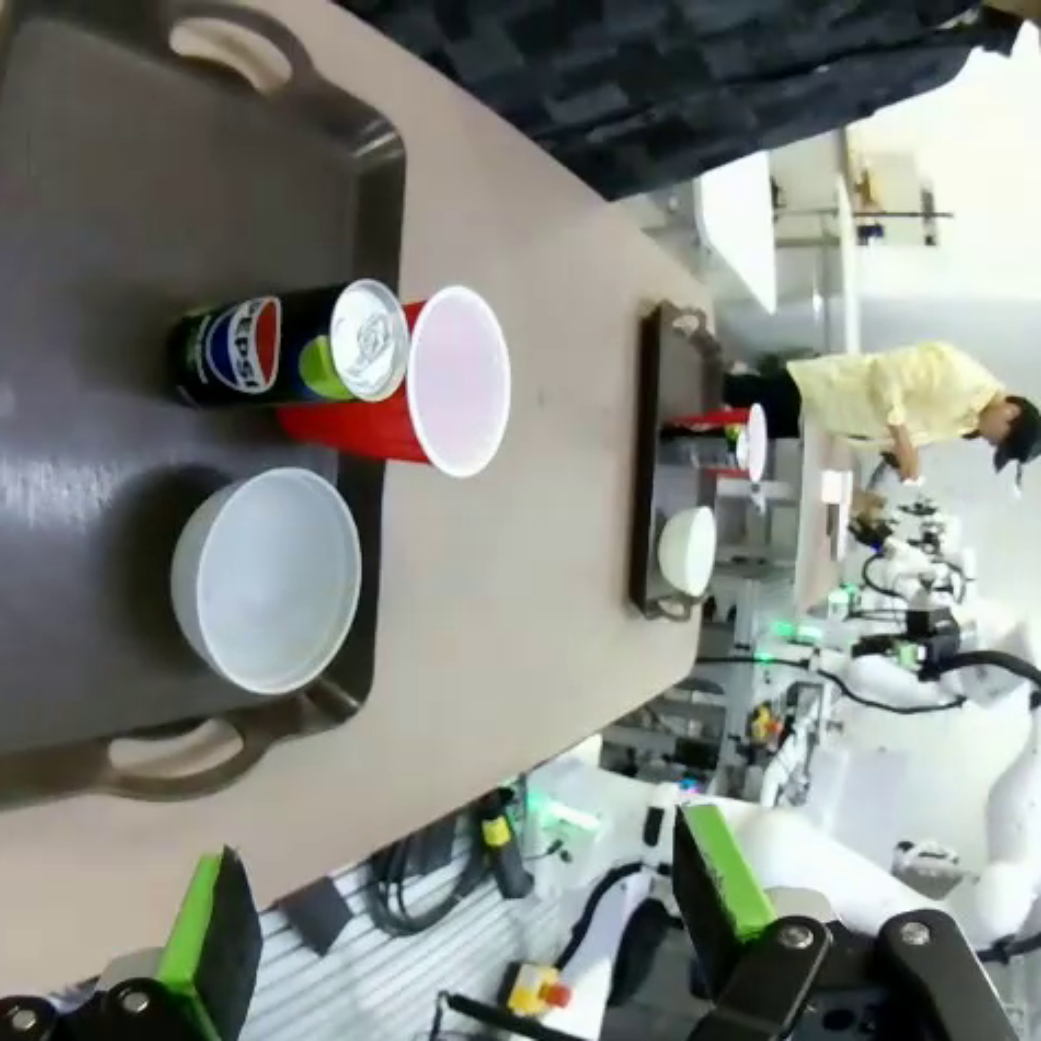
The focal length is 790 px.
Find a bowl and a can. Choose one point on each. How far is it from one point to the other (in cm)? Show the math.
Bowl: at (268, 570), depth ≈ 43.7 cm
Can: at (312, 345), depth ≈ 31.9 cm
Gap across the image ≈ 10.4 cm
Depth gap = 43.7 - 31.9 = 11.8 cm
Total distance = √(gap across the image² + depth gap²) = √(10.4² + 11.8²) = 15.7 cm
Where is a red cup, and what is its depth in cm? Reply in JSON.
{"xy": [450, 410], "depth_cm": 42.9}
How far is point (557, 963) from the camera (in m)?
1.345
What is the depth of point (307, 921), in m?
0.716
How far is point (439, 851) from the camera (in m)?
0.893
